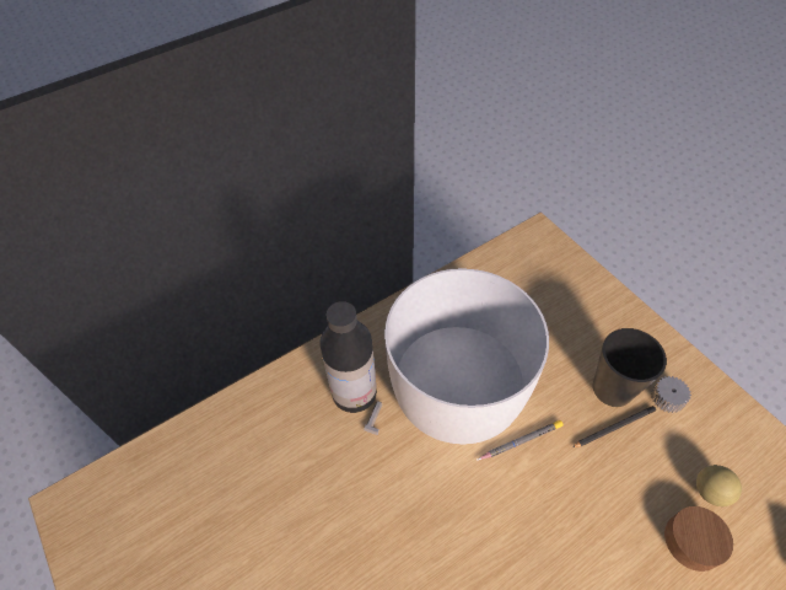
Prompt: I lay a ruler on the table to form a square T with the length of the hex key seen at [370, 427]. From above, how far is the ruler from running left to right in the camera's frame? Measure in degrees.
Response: 23 degrees

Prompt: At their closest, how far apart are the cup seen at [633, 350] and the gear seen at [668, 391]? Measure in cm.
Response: 1.8 centimetres

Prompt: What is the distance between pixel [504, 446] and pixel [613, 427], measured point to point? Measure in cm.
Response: 13.2 centimetres

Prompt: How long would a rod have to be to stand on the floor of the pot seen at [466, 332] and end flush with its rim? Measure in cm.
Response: 11.2 centimetres

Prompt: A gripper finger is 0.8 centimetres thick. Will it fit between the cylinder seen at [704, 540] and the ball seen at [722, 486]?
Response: yes

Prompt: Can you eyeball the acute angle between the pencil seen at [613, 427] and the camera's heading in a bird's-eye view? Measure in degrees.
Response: 68 degrees

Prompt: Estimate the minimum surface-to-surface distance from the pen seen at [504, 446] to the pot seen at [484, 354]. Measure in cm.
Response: 1.3 centimetres

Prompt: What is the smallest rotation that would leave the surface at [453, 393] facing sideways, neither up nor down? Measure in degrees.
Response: 90 degrees

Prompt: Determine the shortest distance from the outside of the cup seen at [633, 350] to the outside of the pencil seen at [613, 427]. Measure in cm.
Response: 1.4 centimetres

